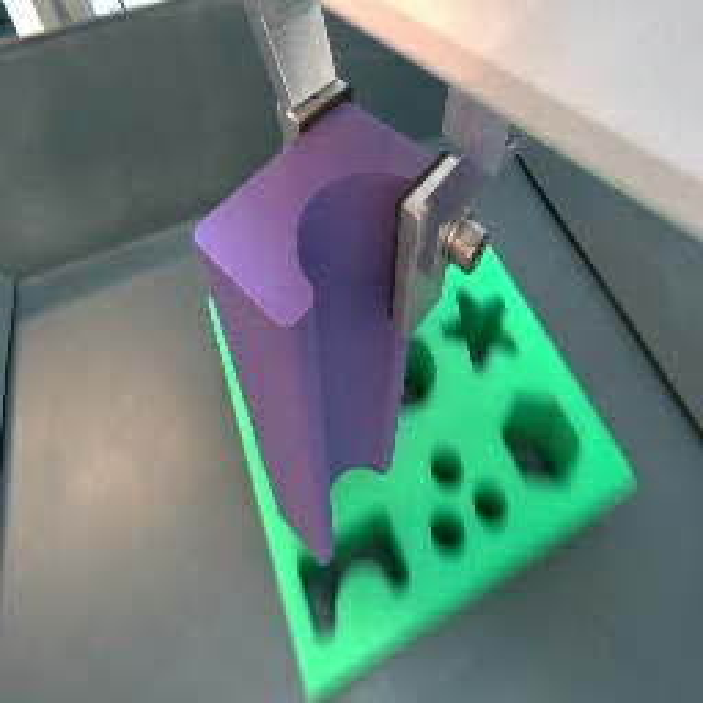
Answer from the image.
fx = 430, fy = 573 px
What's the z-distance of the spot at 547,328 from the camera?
15.1 inches
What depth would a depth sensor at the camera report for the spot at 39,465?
13.6 inches
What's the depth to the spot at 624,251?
14.9 inches
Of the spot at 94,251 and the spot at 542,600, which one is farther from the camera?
the spot at 94,251
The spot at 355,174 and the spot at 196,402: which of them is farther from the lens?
the spot at 196,402
